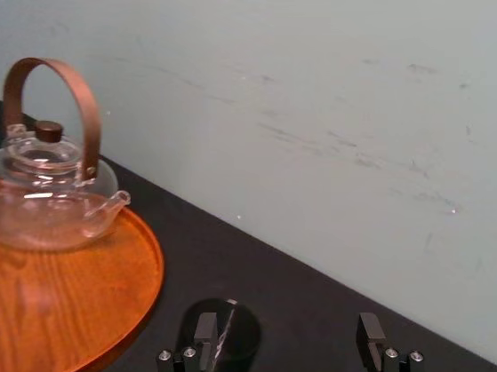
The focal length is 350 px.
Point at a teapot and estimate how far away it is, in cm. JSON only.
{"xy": [55, 197], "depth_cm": 34.9}
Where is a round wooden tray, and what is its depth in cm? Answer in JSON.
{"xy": [69, 310], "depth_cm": 31.9}
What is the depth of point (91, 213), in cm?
36.8
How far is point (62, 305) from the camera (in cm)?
32.1
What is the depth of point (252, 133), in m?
0.515
